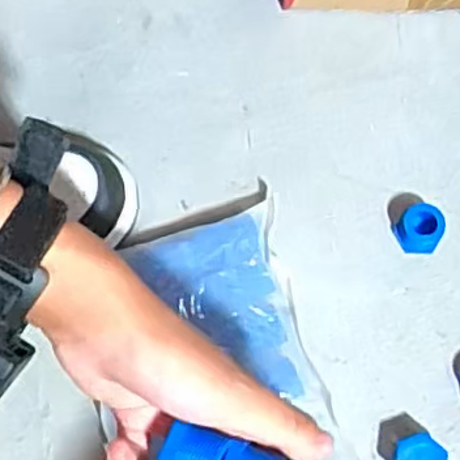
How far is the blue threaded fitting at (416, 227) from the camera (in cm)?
47.3
